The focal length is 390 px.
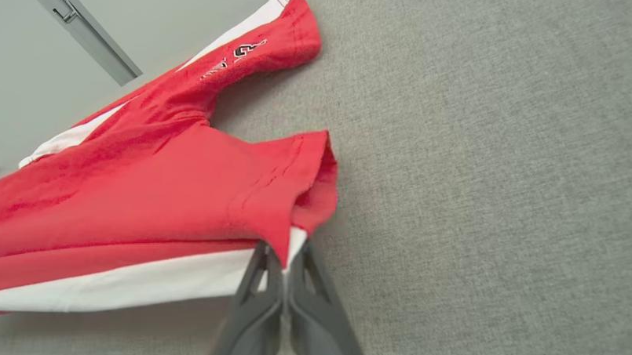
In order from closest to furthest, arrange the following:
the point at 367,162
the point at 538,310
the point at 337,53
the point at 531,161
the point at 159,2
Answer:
the point at 538,310 → the point at 531,161 → the point at 367,162 → the point at 337,53 → the point at 159,2

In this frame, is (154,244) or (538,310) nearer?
(538,310)

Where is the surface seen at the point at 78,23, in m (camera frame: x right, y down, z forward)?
(-0.459, -0.302, 0.732)

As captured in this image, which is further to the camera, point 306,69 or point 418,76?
point 306,69

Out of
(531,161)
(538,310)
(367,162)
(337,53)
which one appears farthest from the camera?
(337,53)

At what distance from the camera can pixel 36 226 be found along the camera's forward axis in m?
0.204

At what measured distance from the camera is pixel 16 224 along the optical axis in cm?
21.3

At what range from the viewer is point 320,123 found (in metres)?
0.230

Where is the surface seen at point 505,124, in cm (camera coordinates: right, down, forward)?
(8.0, -2.2, 17.7)

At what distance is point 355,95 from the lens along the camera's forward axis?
0.763ft

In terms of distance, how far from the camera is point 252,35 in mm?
292

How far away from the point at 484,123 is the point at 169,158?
0.545ft

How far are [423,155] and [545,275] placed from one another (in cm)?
7.0

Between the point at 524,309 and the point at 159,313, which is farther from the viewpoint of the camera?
the point at 159,313

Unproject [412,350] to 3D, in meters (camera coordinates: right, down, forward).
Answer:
(0.036, 0.065, 0.144)

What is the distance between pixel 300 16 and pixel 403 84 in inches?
4.66

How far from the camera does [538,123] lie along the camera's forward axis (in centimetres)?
17.0

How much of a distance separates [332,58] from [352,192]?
0.380 feet

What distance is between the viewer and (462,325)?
0.141m

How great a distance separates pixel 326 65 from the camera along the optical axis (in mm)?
265

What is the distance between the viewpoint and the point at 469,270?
14.9 centimetres

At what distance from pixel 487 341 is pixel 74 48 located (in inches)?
35.35

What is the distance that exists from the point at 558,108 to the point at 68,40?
2.856ft
